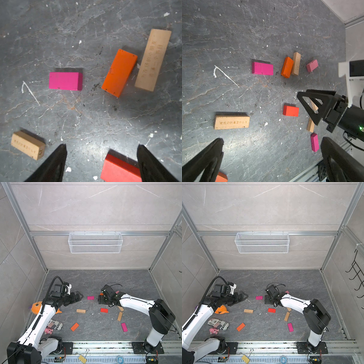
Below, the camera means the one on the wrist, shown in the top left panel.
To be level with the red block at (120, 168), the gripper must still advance 2 centimetres.
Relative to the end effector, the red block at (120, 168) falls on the right.
